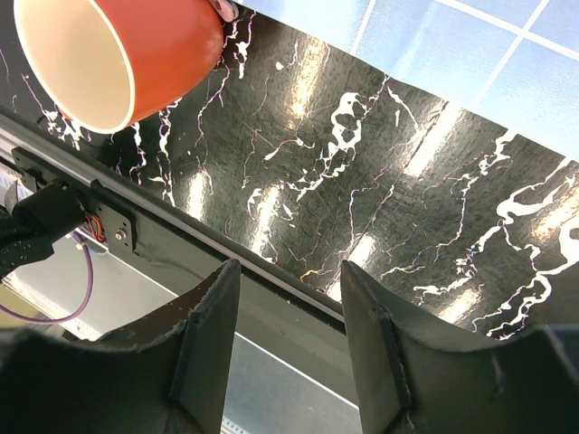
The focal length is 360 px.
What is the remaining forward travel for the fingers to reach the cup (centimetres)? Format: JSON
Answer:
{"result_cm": 14.4}
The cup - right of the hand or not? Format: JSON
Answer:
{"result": false}
